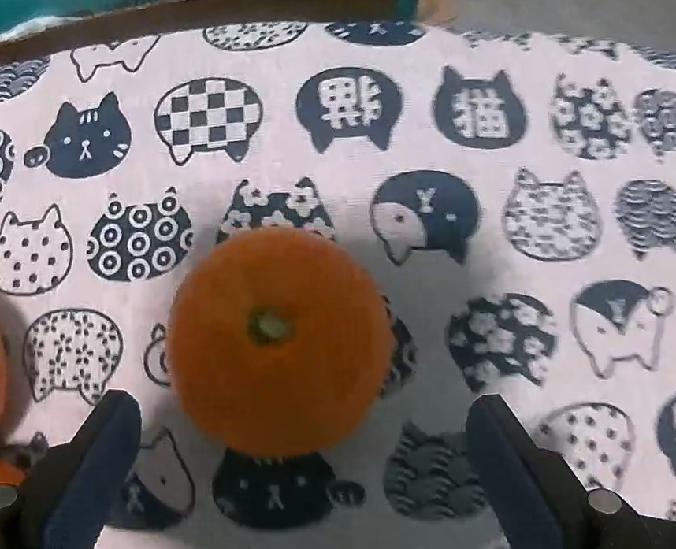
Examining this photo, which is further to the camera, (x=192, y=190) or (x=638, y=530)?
(x=192, y=190)

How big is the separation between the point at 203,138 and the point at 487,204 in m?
0.107

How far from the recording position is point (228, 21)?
314 millimetres

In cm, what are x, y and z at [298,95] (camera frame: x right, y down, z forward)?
(-1.4, -6.6, 17.1)

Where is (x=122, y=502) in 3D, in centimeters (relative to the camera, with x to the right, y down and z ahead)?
(-7.2, 7.8, 14.0)

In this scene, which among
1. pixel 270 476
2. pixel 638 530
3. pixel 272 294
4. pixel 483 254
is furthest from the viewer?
pixel 483 254

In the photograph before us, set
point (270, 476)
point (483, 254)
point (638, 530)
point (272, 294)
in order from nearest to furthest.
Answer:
point (638, 530) < point (272, 294) < point (270, 476) < point (483, 254)

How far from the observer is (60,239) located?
0.536 feet

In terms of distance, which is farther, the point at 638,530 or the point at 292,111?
the point at 292,111

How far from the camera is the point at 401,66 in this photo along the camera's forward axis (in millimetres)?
171

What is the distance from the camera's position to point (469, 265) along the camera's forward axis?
168mm

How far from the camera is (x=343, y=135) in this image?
0.559 feet

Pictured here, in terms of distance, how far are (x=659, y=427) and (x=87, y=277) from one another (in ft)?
0.724

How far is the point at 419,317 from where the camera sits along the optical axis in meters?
0.163

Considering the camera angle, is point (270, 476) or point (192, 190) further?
point (192, 190)

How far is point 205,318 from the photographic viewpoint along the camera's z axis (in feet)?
0.369

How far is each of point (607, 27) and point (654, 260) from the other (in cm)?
85.5

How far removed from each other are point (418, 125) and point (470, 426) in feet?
0.354

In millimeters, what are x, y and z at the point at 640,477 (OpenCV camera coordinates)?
(112, 74, 142)

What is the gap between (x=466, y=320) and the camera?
163 mm

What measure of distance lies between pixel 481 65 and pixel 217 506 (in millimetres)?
186

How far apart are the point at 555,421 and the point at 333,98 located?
140 mm

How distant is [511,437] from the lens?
3.76 inches
